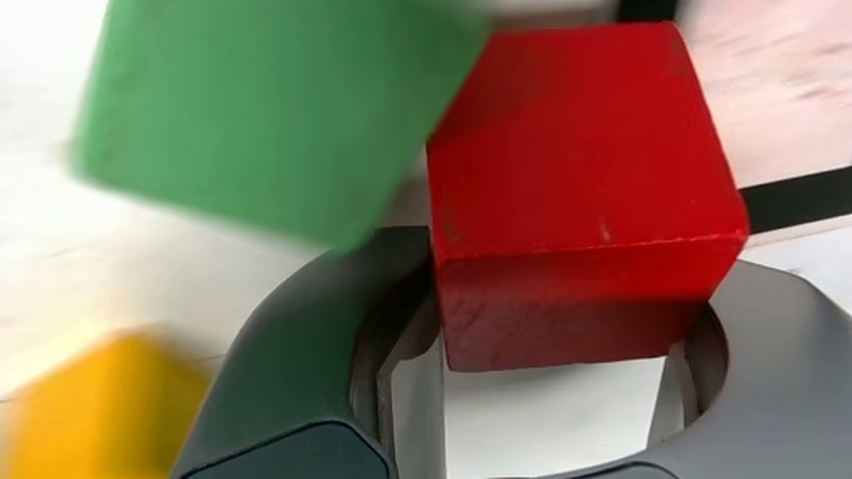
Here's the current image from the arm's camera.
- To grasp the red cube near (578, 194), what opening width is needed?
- 0.039 meters
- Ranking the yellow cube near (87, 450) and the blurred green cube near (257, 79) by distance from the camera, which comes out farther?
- The yellow cube
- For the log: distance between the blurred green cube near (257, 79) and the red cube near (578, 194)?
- 0.043 meters
